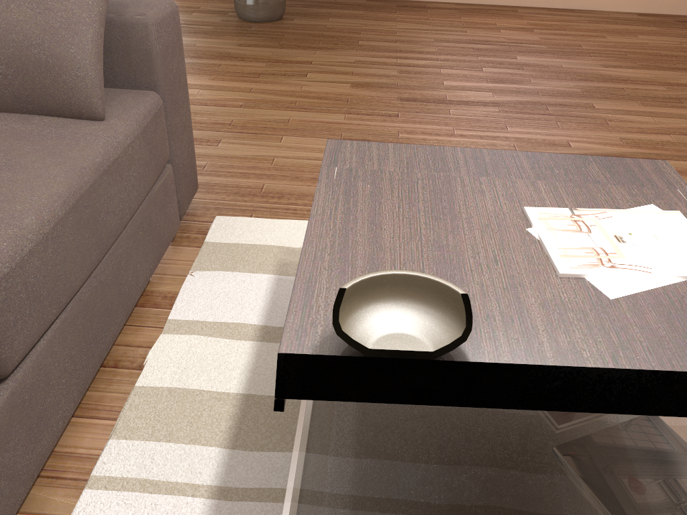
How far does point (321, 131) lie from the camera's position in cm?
301

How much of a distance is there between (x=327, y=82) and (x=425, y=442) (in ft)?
9.57

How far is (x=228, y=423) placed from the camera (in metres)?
1.45

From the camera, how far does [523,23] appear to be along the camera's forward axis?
16.9 ft

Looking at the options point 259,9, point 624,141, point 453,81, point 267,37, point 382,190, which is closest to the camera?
point 382,190

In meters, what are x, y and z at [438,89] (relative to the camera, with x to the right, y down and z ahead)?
(0.58, -1.02, 3.62)

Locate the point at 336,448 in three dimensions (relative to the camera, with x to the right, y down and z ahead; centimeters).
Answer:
(-1, 35, 108)

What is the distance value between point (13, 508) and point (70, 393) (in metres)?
0.27

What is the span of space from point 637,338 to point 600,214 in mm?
384

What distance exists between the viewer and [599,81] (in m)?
3.87

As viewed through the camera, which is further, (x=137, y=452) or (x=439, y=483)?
(x=137, y=452)

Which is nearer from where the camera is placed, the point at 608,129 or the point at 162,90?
the point at 162,90

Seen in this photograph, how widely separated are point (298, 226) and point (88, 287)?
0.93 metres

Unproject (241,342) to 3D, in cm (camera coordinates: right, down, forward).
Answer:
(-29, 24, 169)

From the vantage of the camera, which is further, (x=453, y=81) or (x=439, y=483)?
(x=453, y=81)

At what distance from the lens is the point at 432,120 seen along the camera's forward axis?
319 cm

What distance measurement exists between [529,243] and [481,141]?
1949 mm

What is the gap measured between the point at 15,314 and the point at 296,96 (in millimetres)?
2546

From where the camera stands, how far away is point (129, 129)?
1.59 meters

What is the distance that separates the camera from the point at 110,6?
1.79 meters

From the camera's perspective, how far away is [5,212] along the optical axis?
118 centimetres

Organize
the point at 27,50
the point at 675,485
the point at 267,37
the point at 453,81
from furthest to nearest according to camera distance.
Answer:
the point at 267,37, the point at 453,81, the point at 27,50, the point at 675,485

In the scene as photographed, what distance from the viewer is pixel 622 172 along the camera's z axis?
1.42 metres
